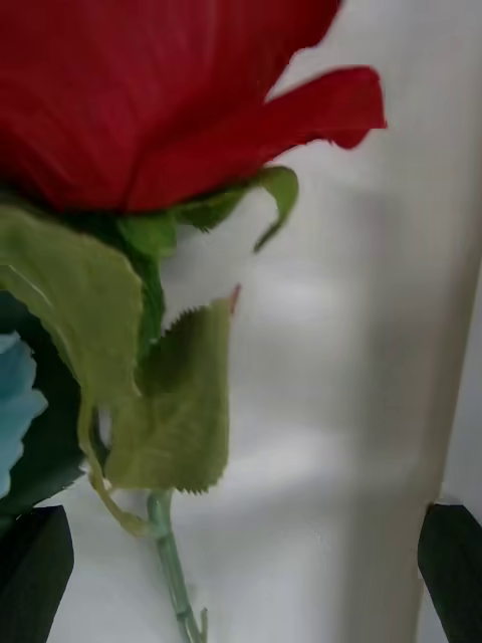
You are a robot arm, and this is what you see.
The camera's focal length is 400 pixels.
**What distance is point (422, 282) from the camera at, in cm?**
Roughly 11.1 cm.

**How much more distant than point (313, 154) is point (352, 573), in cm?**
Estimated 4.5 cm.

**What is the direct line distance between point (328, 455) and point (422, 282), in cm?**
Straight line: 5.9 cm.

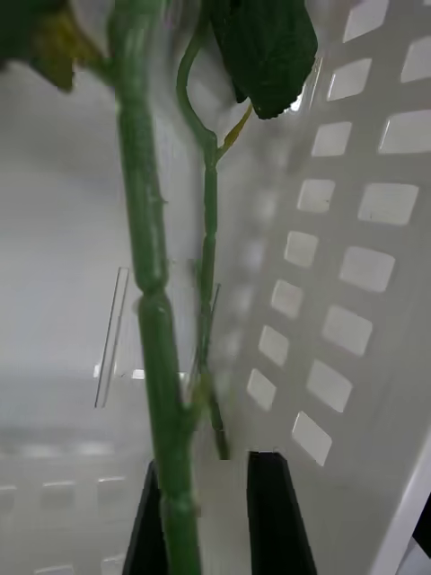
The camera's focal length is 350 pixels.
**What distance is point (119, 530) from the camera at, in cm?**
Roughly 15.6 cm.

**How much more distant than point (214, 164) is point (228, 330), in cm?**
Estimated 2.7 cm.

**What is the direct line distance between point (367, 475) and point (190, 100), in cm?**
Straight line: 16.4 cm.

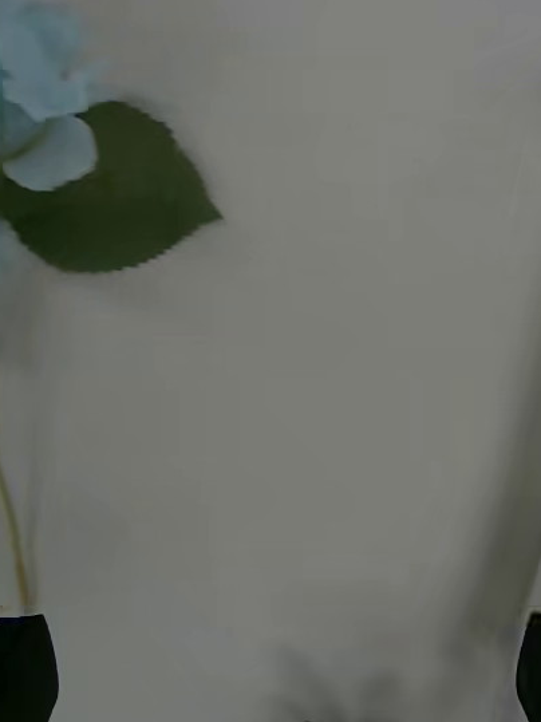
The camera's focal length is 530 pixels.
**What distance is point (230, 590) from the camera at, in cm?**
Roughly 28.9 cm.

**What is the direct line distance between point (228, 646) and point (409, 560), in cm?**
Straight line: 11.5 cm.

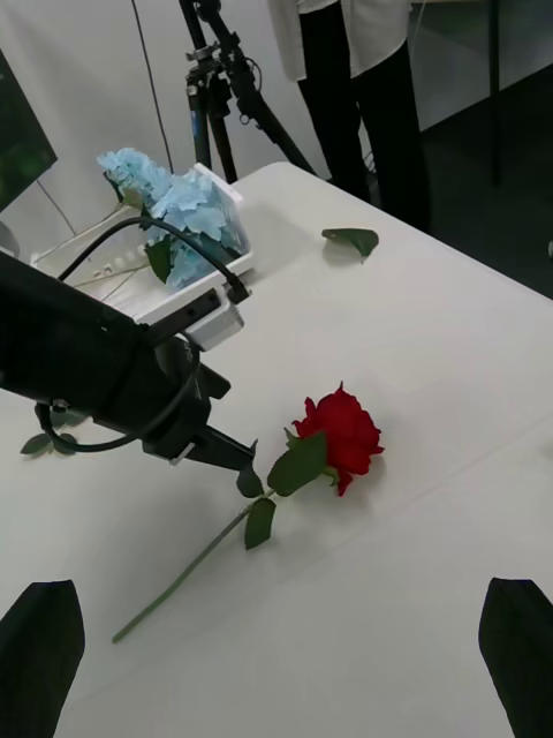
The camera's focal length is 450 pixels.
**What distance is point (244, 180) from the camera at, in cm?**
Roughly 104.8 cm.

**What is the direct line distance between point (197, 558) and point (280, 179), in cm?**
Straight line: 81.8 cm.

